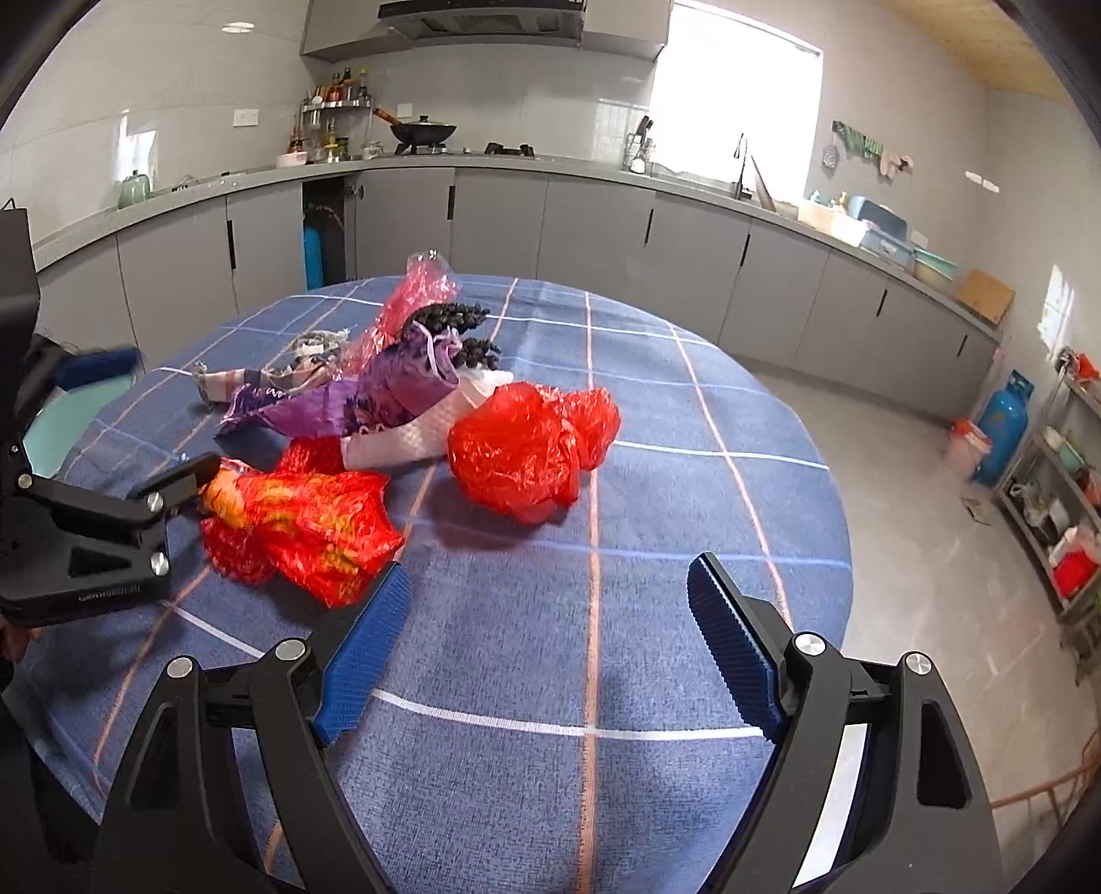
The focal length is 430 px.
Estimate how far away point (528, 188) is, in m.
1.480
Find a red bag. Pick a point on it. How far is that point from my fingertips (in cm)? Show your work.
Where the fingertips would meet: at (548, 568), depth ~ 12.9 cm
Red bag: at (517, 457), depth ~ 17.7 cm
Ahead = object depth - fingertip depth = 17.7 - 12.9 = 4.8 cm
Right of the fingertips ~ -1.2 cm
Down from the fingertips ~ -3.4 cm
Total distance = sqrt(ahead**2 + right**2 + down**2) = sqrt(4.8**2 + (-1.2)**2 + (-3.4)**2) = 6.0 cm
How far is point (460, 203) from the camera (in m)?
1.532
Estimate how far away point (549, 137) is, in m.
1.763
